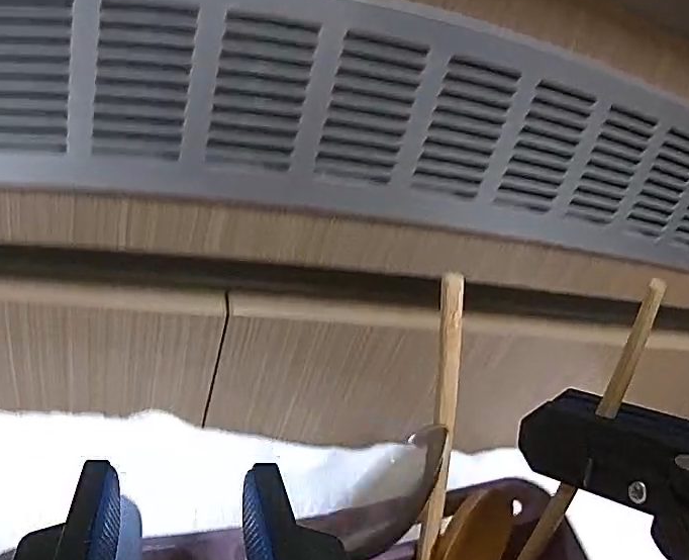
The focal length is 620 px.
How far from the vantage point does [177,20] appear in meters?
0.17

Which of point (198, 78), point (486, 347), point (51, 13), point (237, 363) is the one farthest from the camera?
point (486, 347)

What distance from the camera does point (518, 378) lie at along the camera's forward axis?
0.31 m

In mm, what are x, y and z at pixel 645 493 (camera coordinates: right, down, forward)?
(74, 47, 130)

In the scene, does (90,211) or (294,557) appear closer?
(294,557)

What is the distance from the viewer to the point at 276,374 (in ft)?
0.90

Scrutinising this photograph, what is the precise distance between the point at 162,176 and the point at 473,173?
0.367 ft

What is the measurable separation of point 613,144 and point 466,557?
0.17m

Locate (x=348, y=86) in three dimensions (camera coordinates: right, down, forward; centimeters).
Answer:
(0.3, -6.2, 19.6)

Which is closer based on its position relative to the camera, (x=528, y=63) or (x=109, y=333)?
(x=528, y=63)

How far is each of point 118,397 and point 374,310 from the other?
0.12 meters

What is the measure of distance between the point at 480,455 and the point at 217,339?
0.569 ft

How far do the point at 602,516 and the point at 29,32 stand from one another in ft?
1.21

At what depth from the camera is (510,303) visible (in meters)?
0.29

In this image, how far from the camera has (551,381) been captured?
32.3 cm

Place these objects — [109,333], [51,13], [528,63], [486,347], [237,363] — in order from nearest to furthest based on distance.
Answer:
[51,13], [528,63], [109,333], [237,363], [486,347]

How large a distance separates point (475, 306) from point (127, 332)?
0.514 ft

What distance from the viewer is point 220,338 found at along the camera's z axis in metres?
0.25

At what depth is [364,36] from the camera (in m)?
0.19

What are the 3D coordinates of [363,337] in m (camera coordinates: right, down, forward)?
(0.008, 0.025, 0.272)

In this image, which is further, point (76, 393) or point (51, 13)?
point (76, 393)

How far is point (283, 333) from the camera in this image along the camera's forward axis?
0.26 metres

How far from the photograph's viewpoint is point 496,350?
0.972 ft
